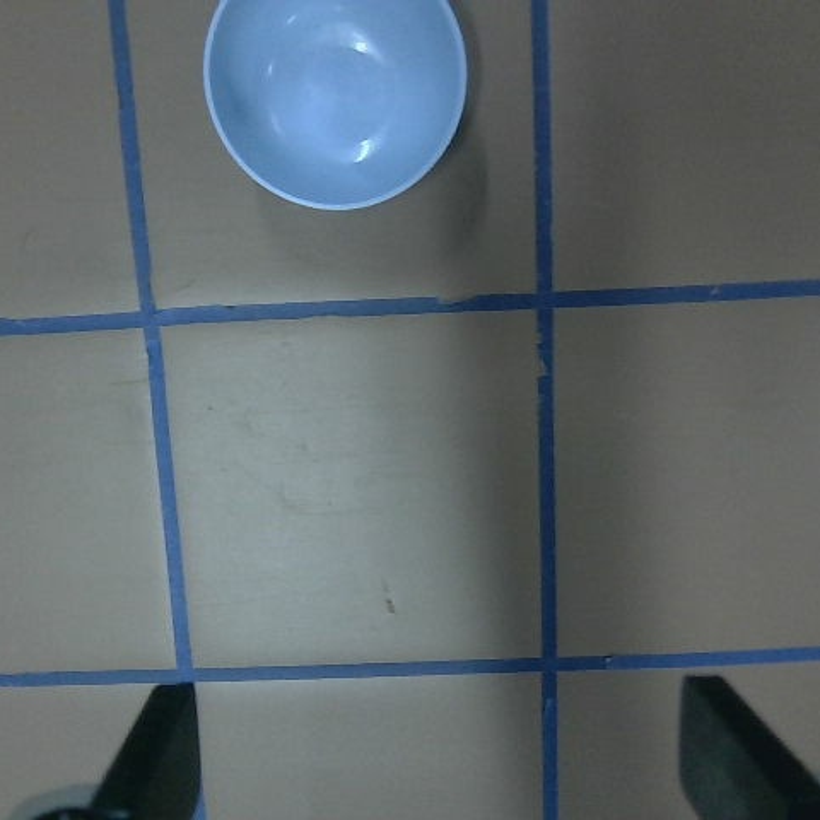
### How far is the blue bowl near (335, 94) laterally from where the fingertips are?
3.6 centimetres to the left

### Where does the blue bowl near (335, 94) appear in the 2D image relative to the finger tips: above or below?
above

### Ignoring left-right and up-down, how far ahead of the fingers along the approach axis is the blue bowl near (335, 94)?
31.6 centimetres

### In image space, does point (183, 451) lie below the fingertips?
no

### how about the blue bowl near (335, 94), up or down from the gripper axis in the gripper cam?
up

